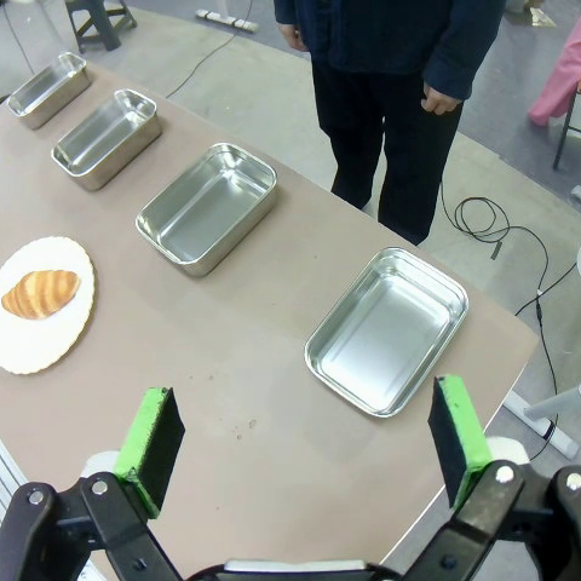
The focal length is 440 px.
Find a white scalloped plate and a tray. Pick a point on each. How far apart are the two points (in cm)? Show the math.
White scalloped plate: at (23, 345), depth ~ 56.1 cm
Tray: at (377, 345), depth ~ 52.4 cm
Offset across the image ~ 50.1 cm
Depth offset = 56.1 - 52.4 = 3.7 cm
Total distance = sqrt(offset across the image**2 + depth offset**2) = sqrt(50.1**2 + 3.7**2) = 50.2 cm
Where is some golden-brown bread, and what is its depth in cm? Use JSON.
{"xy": [42, 293], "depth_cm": 56.3}
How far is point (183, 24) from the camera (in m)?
2.365
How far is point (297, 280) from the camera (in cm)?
56.9
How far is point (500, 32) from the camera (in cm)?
210.7
